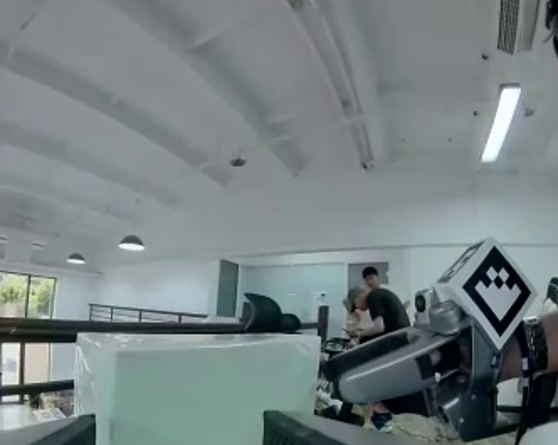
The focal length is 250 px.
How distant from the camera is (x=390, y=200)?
4207mm

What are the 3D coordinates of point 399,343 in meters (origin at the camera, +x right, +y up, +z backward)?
(0.124, -0.108, -0.237)

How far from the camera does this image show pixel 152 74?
8.833 feet

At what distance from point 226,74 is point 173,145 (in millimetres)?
1577

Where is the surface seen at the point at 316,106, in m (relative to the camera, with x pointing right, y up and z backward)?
(0.532, 1.481, -3.450)

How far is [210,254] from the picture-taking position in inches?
200.69

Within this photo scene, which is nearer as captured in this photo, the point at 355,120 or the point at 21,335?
the point at 21,335

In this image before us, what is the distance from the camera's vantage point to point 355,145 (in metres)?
3.779

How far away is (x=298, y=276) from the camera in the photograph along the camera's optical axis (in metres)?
5.751

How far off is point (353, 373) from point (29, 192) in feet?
19.225

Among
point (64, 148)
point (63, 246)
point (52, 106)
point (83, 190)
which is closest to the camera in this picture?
point (52, 106)

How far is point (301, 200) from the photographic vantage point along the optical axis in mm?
4730

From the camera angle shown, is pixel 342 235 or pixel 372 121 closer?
pixel 372 121

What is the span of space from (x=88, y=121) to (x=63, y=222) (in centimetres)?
353.6

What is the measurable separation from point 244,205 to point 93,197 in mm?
3309

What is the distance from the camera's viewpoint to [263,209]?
16.274 feet

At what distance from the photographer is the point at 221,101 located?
9.815ft

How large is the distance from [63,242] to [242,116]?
5.631 m

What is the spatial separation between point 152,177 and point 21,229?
3640 mm

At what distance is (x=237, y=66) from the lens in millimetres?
2772

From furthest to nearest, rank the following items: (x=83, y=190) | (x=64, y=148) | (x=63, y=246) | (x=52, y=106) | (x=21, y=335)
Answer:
1. (x=63, y=246)
2. (x=83, y=190)
3. (x=64, y=148)
4. (x=52, y=106)
5. (x=21, y=335)

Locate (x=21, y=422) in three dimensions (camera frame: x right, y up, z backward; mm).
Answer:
(-6101, -4802, -2701)

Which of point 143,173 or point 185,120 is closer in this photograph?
point 185,120
